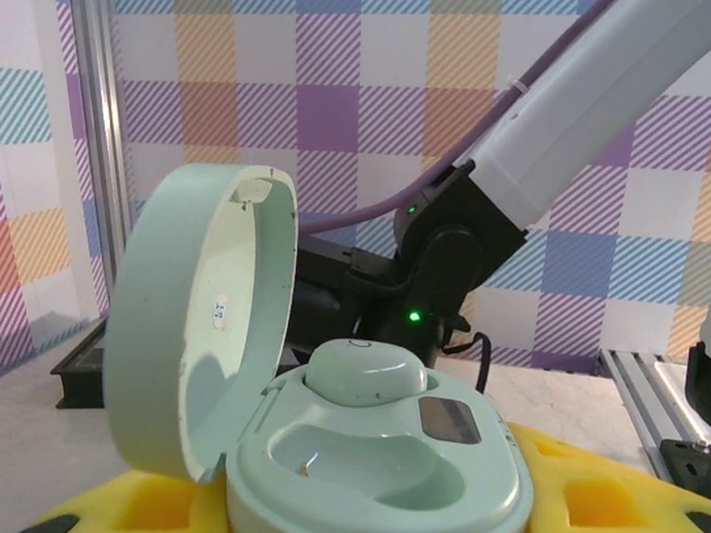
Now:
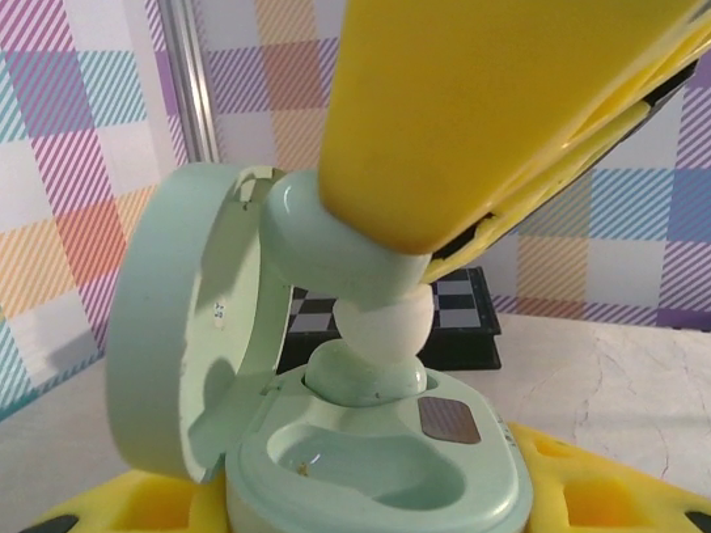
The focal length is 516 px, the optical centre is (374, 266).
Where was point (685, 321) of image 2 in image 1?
[554, 363]
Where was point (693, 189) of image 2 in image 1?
[562, 248]
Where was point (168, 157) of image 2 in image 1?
[71, 181]
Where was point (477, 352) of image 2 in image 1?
hidden
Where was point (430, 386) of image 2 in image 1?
on the gripper
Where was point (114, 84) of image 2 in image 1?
[19, 103]
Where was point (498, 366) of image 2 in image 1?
hidden
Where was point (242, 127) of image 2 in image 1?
[153, 158]
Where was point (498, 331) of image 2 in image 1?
hidden
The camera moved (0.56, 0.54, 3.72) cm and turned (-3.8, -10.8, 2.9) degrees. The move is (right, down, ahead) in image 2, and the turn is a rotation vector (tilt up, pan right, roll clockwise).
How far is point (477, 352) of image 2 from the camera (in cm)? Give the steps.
Same point in image 1: hidden, so can't triangulate
Estimated depth ≈ 52.1 cm
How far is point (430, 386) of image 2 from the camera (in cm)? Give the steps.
Same point in image 1: it moves with the camera, so can't triangulate
Estimated depth ≈ 9.0 cm
